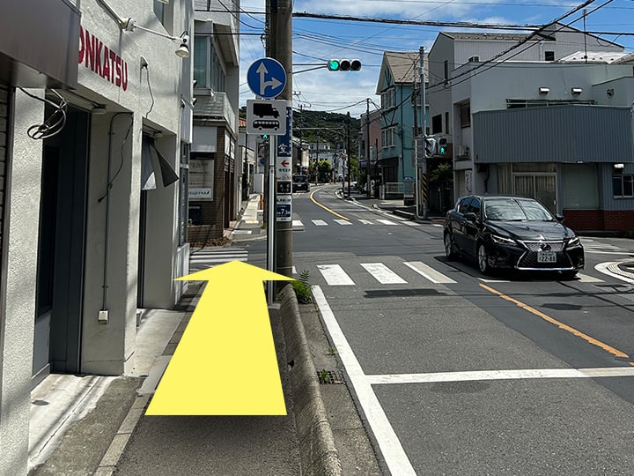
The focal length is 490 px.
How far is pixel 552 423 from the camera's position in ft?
13.0

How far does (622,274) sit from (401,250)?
5.96 metres

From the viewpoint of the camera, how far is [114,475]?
337 cm

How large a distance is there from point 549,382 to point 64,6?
5.01 m

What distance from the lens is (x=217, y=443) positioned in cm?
374

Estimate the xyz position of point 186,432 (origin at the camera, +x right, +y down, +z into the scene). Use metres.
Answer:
(-1.04, 1.55, 3.94)

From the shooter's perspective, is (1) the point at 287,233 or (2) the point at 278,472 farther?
(1) the point at 287,233

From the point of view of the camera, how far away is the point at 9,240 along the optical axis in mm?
2953

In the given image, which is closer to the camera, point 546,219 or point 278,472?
point 278,472

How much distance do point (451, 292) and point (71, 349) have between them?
6.45 metres

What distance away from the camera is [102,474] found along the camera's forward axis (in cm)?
337

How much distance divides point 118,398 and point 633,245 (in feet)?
64.7

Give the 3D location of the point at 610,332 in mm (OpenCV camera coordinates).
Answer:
(3844, 1239, 6461)

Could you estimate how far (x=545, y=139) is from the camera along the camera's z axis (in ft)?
77.4

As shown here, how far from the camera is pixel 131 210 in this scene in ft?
17.0

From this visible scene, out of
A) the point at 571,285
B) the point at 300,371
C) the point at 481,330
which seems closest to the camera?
the point at 300,371

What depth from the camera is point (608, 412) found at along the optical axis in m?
4.14

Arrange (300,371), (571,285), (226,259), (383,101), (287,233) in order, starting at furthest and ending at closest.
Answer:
(383,101), (226,259), (571,285), (287,233), (300,371)

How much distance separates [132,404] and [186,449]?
112 cm

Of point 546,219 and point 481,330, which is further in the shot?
point 546,219

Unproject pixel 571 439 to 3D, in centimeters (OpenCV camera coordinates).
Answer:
(191, 151, 371)

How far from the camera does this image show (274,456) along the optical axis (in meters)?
3.59

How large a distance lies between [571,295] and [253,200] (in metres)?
35.6
